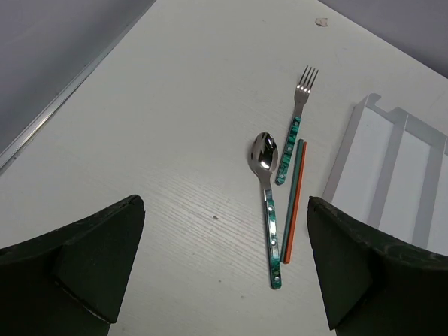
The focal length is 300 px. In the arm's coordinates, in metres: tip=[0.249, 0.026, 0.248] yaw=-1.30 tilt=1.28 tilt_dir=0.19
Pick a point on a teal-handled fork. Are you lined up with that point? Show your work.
Teal-handled fork: at (298, 110)
Spot straight below the gripper: (177, 251)
Error right in the image ≈ 0.177 m
Error up in the image ≈ 0.231 m
Image right, in the arm's axes = (cos(yaw), sin(yaw)) = (cos(-1.30), sin(-1.30)) = (0.267, -0.964)
Image up, in the arm's axes = (-sin(yaw), cos(yaw)) = (0.964, 0.267)
Move = error right · image right + error up · image up = 0.177 · (0.267, -0.964) + 0.231 · (0.964, 0.267) = (0.270, -0.109) m
Target = tip + move = (0.249, 0.026) + (0.270, -0.109) = (0.519, -0.083) m
Length of the move = √(0.270² + (-0.109)²) = 0.291 m
Lined up (within 0.02 m)? 0.291 ≥ 0.02, so no
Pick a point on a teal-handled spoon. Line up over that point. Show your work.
Teal-handled spoon: at (268, 196)
Spot straight below the gripper: (177, 251)
Error right in the image ≈ 0.121 m
Error up in the image ≈ 0.080 m
Image right, in the arm's axes = (cos(yaw), sin(yaw)) = (cos(-1.30), sin(-1.30)) = (0.267, -0.964)
Image up, in the arm's axes = (-sin(yaw), cos(yaw)) = (0.964, 0.267)
Move = error right · image right + error up · image up = 0.121 · (0.267, -0.964) + 0.080 · (0.964, 0.267) = (0.109, -0.095) m
Target = tip + move = (0.249, 0.026) + (0.109, -0.095) = (0.358, -0.069) m
Length of the move = √(0.109² + (-0.095)²) = 0.145 m
Lined up before moving (within 0.02 m)? 0.145 ≥ 0.02, so no
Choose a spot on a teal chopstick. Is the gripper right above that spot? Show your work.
Teal chopstick: at (290, 204)
Spot straight below the gripper: (177, 251)
Error right in the image ≈ 0.155 m
Error up in the image ≈ 0.072 m
Image right, in the arm's axes = (cos(yaw), sin(yaw)) = (cos(-1.30), sin(-1.30)) = (0.267, -0.964)
Image up, in the arm's axes = (-sin(yaw), cos(yaw)) = (0.964, 0.267)
Move = error right · image right + error up · image up = 0.155 · (0.267, -0.964) + 0.072 · (0.964, 0.267) = (0.111, -0.130) m
Target = tip + move = (0.249, 0.026) + (0.111, -0.130) = (0.360, -0.104) m
Length of the move = √(0.111² + (-0.130)²) = 0.171 m
Lined up (within 0.02 m)? 0.171 ≥ 0.02, so no
